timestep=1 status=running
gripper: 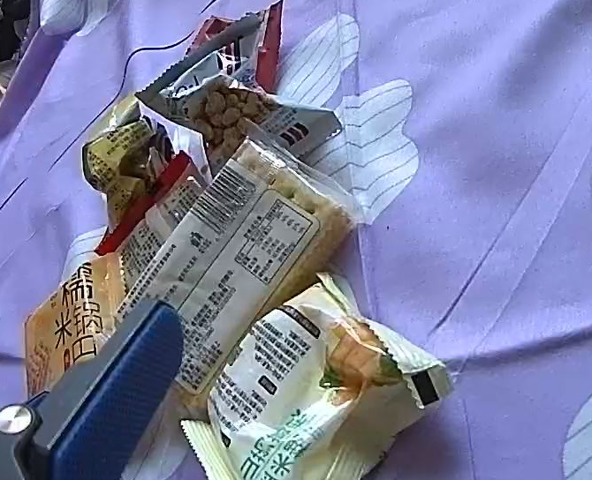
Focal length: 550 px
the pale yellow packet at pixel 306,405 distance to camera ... 6 in
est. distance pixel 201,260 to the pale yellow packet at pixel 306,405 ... 3 in
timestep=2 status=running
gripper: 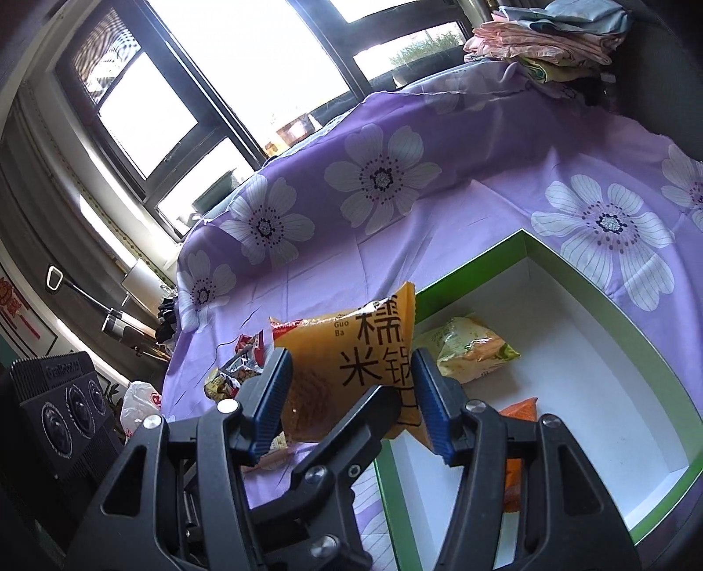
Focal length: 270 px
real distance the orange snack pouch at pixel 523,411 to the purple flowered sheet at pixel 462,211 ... 12 in
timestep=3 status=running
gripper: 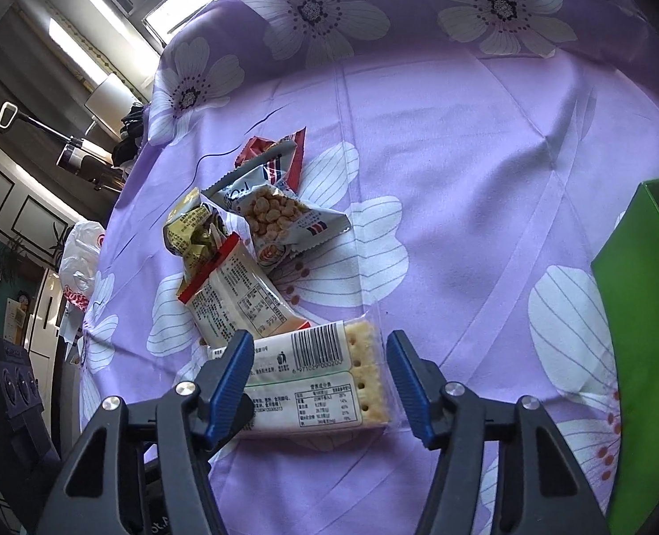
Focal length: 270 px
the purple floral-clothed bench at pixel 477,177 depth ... 6 in
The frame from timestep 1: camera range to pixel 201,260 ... 8 in
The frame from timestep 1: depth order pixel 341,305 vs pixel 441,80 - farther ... pixel 441,80
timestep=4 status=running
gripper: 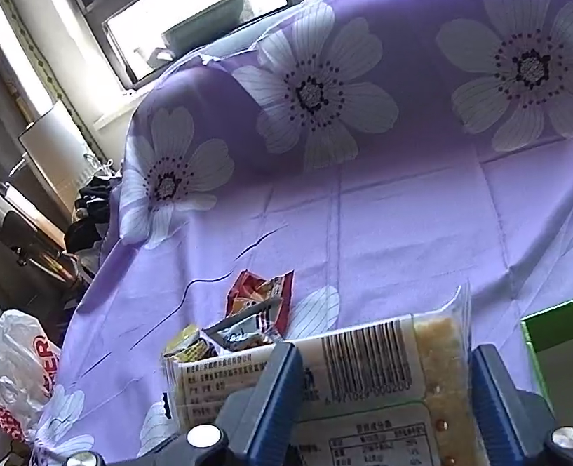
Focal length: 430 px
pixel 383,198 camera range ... 18 in
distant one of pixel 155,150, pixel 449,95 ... pixel 155,150
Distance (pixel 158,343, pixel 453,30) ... 20 in
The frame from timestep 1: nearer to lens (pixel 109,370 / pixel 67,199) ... pixel 109,370
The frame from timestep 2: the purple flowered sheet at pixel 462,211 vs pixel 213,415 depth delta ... 13 in
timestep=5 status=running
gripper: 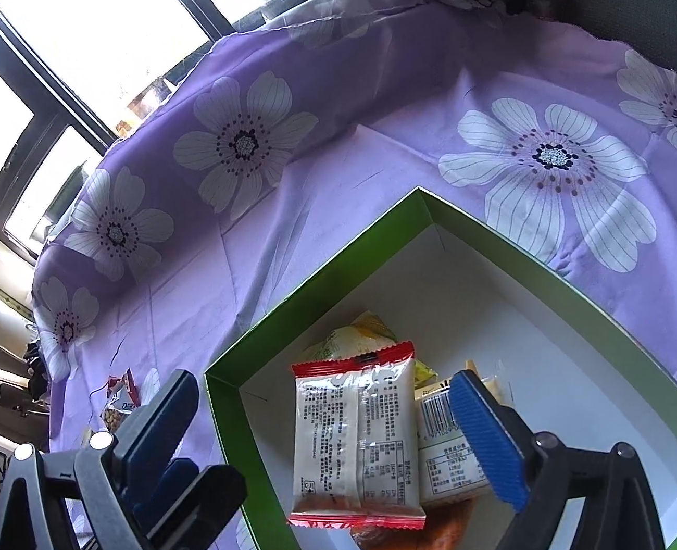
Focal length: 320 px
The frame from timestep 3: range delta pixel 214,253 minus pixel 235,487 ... 3 in
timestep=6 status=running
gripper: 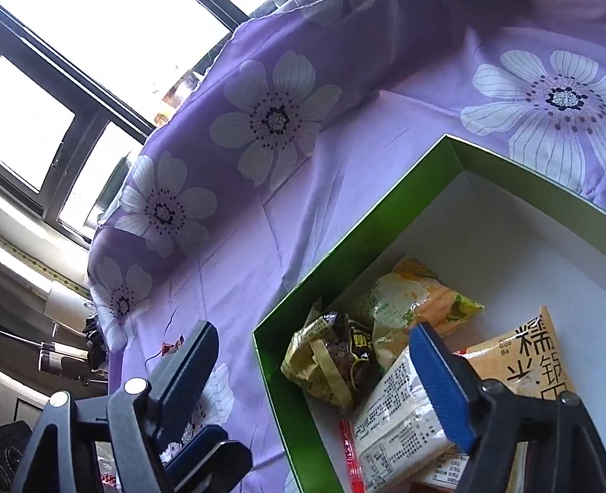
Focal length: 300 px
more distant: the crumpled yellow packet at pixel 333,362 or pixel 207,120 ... pixel 207,120
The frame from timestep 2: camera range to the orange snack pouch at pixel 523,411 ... 6 in
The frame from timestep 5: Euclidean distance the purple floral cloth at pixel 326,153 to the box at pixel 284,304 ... 11 in
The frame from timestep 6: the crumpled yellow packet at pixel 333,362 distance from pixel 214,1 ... 47 in
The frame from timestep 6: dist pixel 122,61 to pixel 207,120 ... 33 in
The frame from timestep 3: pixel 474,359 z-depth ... 4 in
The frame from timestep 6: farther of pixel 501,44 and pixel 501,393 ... pixel 501,44
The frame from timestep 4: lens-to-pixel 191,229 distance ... 22 in
